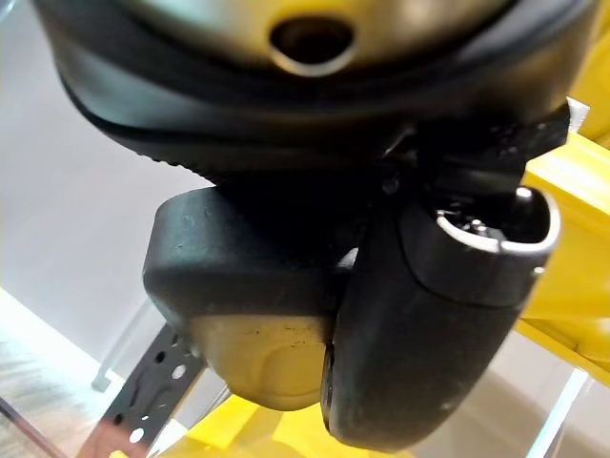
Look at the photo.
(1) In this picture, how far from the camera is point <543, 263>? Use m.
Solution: About 0.062 m from the camera.
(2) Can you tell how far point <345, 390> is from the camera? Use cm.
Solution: It's 8.8 cm away.
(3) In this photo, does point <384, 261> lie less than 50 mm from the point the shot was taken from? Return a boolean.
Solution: False
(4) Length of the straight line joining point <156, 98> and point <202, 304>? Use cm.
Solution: My estimate is 5.7 cm.
